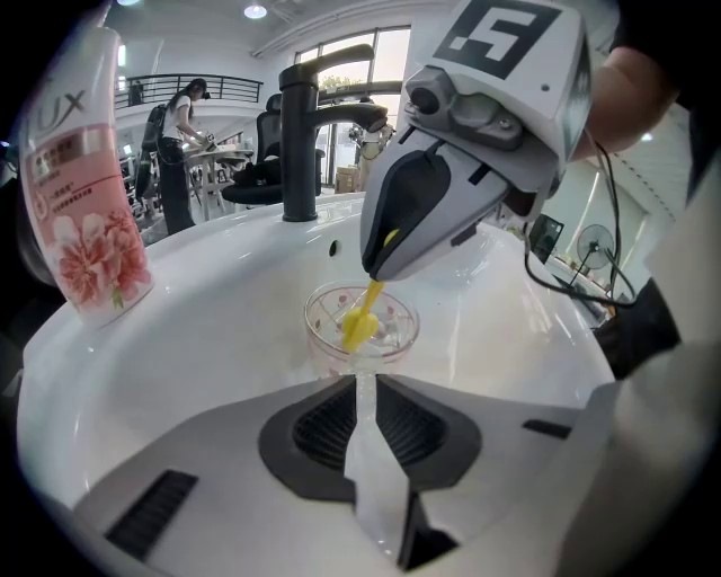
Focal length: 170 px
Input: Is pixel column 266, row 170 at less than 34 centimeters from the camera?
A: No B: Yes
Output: A
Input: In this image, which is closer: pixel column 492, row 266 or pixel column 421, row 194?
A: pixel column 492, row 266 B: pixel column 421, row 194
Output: B
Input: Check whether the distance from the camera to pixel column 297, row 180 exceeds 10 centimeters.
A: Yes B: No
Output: A
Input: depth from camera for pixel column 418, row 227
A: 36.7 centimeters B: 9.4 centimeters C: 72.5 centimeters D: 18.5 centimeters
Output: B
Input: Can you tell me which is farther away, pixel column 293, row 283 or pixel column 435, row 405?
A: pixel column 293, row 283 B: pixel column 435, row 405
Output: A
